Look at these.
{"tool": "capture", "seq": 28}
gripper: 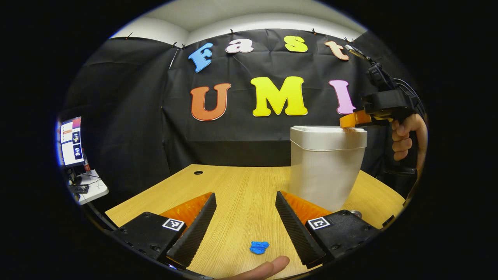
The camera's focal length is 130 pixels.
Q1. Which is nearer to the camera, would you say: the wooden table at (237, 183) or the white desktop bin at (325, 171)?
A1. The white desktop bin

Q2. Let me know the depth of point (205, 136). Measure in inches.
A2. 29.4 inches

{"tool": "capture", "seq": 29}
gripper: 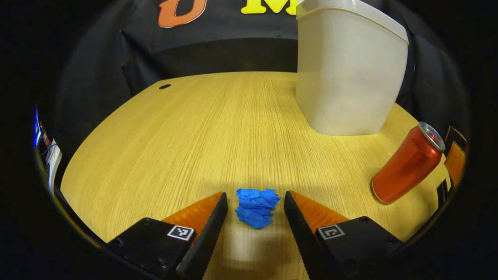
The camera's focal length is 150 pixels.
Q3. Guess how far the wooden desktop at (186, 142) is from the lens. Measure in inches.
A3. 9.0 inches

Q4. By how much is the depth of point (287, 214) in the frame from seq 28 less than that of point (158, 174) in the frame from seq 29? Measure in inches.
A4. 3.1 inches

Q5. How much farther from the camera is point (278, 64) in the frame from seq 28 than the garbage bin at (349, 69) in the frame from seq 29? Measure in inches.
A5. 20.7 inches

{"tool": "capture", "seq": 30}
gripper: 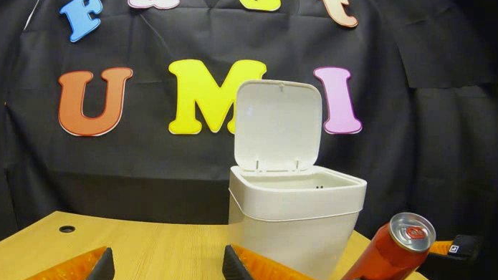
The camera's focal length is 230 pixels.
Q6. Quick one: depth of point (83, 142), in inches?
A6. 24.1 inches

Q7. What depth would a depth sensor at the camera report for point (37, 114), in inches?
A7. 21.7 inches

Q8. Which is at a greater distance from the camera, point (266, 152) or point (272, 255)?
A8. Point (266, 152)

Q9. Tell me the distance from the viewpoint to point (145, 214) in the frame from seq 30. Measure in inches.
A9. 25.8 inches

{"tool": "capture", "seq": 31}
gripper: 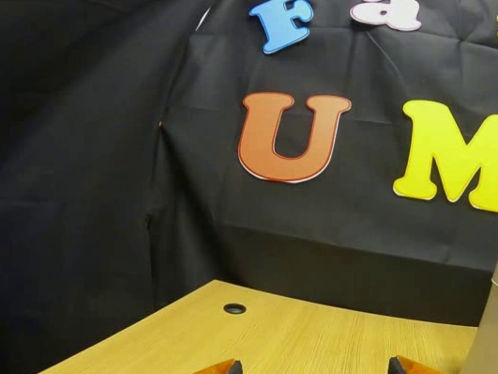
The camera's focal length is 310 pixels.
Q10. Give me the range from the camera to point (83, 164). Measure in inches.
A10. 27.6 inches

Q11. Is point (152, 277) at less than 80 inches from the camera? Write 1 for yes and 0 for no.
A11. 1

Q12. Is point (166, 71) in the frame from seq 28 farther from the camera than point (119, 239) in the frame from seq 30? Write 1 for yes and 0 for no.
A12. 1

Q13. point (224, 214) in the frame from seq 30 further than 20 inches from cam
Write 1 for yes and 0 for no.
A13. 1

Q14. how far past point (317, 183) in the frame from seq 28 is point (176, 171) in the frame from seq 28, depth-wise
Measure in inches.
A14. 21.8 inches

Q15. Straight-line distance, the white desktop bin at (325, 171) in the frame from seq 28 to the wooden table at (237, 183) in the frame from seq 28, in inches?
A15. 15.3 inches

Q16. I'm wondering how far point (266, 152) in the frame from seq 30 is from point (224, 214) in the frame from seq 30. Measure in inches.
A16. 15.4 inches

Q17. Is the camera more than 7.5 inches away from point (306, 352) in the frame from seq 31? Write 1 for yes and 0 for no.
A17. 1

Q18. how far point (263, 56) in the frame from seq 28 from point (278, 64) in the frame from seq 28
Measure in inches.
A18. 5.1 inches

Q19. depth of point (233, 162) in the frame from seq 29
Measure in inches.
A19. 7.7 inches

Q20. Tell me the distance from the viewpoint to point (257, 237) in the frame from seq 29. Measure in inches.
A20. 4.6 inches

